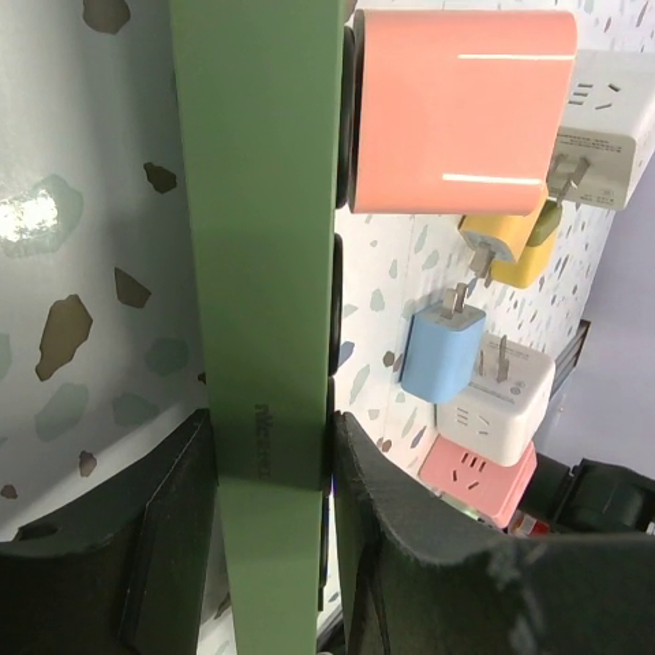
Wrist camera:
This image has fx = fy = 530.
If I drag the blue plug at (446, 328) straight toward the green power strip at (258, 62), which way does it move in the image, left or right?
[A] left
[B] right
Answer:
[A]
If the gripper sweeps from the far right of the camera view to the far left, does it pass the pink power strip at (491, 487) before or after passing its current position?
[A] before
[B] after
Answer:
[A]
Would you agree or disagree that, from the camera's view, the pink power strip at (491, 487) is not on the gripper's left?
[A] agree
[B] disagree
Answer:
[A]
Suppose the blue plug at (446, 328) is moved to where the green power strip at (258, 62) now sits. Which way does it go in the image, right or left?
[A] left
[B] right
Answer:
[A]
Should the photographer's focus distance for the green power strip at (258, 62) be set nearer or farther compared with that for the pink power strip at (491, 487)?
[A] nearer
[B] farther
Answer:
[A]
